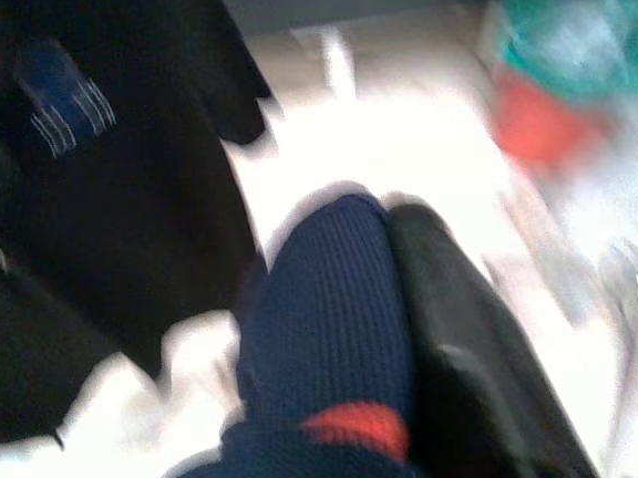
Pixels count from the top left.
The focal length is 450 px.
1. Could you estimate how far the spot at pixel <281, 31> is from the camera?
[A] 43.6 centimetres [B] 89.6 centimetres
B
2. 40 centimetres: is the spot at pixel <547, 40> farther than that from the camera?
[A] No [B] Yes
B
3. Guess how far the spot at pixel <559, 19> is from the lens.
[A] 189.0 centimetres [B] 278.3 centimetres [C] 87.2 centimetres [D] 128.4 centimetres
C
4. For my depth test, please say which of the spot at pixel <510, 471> and the spot at pixel <532, 99> is the farther object.
[A] the spot at pixel <532, 99> [B] the spot at pixel <510, 471>
A
5. The spot at pixel <337, 34> further away than the spot at pixel <331, 239>?
[A] No [B] Yes
B
